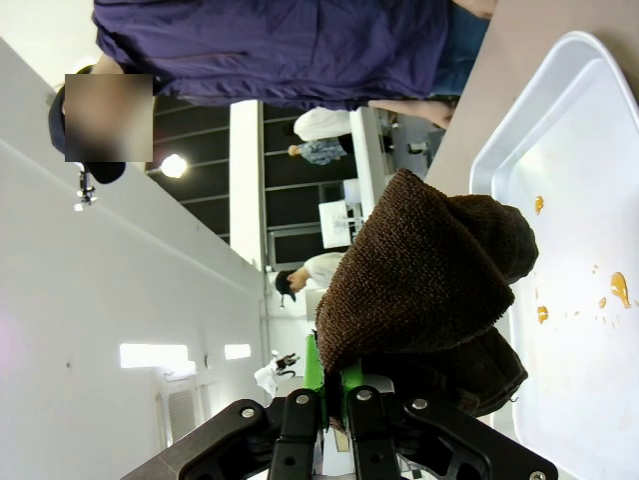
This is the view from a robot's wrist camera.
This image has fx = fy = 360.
The z-distance from the camera to pixel <203, 121> is 5.76 m.
The distance from the camera to the bunched cloth @ <430, 271> is 0.11 m.
Of pixel <212, 370> and pixel <228, 188>, the more distant from the viewpoint is pixel <228, 188>.
A straight line from the bunched cloth @ <430, 271> to pixel <151, 346> would be 2.98 m long.
Along the camera's viewing axis, pixel <575, 300> is 0.25 m out.
Measured point to point, pixel <212, 370> and pixel <203, 121> are 4.12 m apart.
Of pixel <151, 346> and pixel <116, 452>, the more remote from the camera is pixel <151, 346>.
Looking through the camera, pixel <288, 125> is about 6.17 m away.
